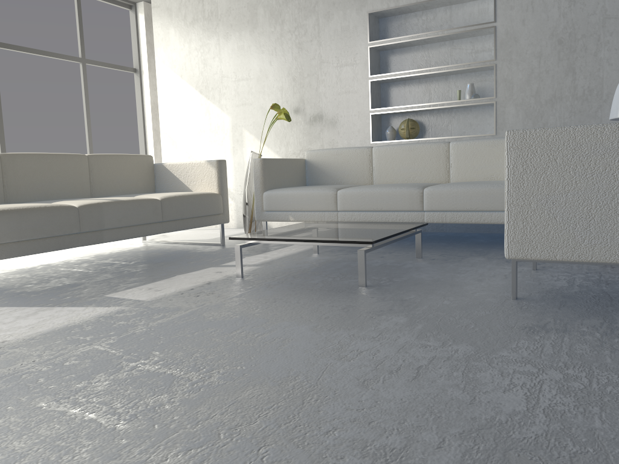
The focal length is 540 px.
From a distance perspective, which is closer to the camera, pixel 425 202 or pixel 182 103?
pixel 425 202

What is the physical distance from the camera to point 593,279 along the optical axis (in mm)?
2185

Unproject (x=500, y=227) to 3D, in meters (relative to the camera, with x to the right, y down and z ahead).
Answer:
(1.35, -0.03, 3.77)

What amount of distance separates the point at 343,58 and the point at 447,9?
842 mm

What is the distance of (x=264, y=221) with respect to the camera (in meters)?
3.76

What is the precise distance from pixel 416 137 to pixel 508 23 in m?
1.02

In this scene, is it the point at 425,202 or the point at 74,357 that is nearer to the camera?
the point at 74,357

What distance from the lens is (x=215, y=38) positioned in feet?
15.7

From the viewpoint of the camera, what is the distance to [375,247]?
2.29 m

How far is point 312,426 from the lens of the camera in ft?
3.33

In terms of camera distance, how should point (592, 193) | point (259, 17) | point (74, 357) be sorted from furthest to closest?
point (259, 17) > point (592, 193) > point (74, 357)

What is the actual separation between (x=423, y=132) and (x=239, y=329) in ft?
9.68

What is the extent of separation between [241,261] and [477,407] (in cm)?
160

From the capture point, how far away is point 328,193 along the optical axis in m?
3.47

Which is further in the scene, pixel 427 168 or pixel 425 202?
pixel 427 168

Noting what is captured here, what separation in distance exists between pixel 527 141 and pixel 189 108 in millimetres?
3835

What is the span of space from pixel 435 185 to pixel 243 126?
2.17m

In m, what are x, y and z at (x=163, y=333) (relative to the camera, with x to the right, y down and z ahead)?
(-0.45, 0.32, 1.66)

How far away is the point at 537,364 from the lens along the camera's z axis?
129cm

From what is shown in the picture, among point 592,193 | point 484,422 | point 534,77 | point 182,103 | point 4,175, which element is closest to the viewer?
point 484,422

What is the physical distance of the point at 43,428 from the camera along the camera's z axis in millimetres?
1049

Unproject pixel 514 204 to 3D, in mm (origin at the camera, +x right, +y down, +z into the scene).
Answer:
(690, -93, 1808)

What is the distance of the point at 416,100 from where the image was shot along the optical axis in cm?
418
